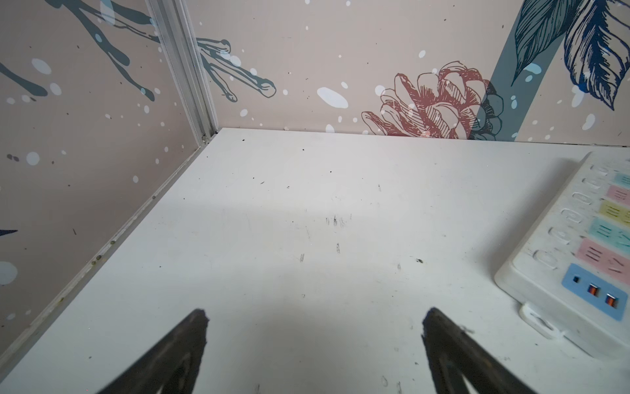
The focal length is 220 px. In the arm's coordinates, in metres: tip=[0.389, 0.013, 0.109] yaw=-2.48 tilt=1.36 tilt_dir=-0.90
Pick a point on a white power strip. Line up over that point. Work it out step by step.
White power strip: at (565, 273)
Spot straight below the gripper: (312, 387)
Gap right in the picture: about 0.216 m
Gap up in the picture: about 0.063 m
Picture right, in the arm's axes = (cos(yaw), sin(yaw)) = (cos(-2.48), sin(-2.48)) = (-0.789, -0.614)
Picture up, in the arm's axes = (-sin(yaw), cos(yaw)) = (0.614, -0.789)
Move = gap right * picture right + gap up * picture up = 0.216 * (-0.789, -0.614) + 0.063 * (0.614, -0.789) = (-0.132, -0.182) m
Target = tip + move = (0.389, 0.013) + (-0.132, -0.182) = (0.257, -0.169) m
Distance to move = sqrt((-0.132)^2 + (-0.182)^2) = 0.225 m
Already lined up (within 0.02 m)? 0.225 >= 0.02, so no
